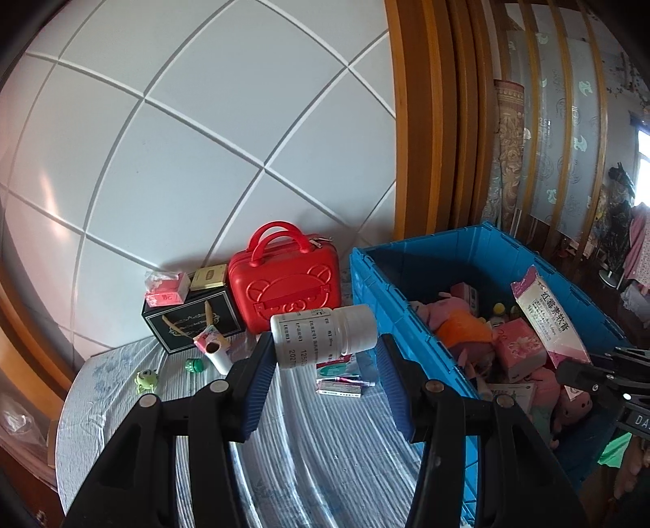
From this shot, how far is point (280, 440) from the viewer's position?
0.458m

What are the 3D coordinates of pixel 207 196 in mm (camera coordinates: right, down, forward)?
(-329, -221, 624)

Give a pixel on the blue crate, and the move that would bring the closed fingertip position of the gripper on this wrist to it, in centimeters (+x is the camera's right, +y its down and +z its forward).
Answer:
(427,248), offset (23.9, -9.6, 41.5)

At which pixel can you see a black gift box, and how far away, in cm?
(191,321), 64.0 cm

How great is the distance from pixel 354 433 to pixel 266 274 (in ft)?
1.415

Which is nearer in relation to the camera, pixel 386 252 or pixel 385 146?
pixel 386 252

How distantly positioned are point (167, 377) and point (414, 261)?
2.474 feet

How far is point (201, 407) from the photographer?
65 mm

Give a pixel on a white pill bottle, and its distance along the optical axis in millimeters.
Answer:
(323, 335), 112 millimeters

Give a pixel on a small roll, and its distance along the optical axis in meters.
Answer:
[215,355], 0.562 meters

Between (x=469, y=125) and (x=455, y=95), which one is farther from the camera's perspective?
(x=469, y=125)

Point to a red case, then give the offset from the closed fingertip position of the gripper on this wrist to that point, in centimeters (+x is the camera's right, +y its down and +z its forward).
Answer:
[284,284], offset (-10.1, -0.9, 50.6)

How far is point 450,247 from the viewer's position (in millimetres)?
568

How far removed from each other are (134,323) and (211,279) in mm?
395

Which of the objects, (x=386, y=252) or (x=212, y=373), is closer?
(x=386, y=252)

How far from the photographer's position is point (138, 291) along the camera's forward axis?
646mm

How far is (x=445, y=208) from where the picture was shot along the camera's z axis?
2.721 ft

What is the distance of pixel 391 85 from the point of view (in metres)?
0.651

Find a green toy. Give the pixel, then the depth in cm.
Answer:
[146,378], 53.2 cm

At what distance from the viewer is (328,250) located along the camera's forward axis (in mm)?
651

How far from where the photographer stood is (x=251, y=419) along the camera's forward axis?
7.3cm

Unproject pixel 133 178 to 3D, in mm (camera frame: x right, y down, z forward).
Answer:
(-519, -261, 492)

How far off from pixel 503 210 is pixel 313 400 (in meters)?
1.225
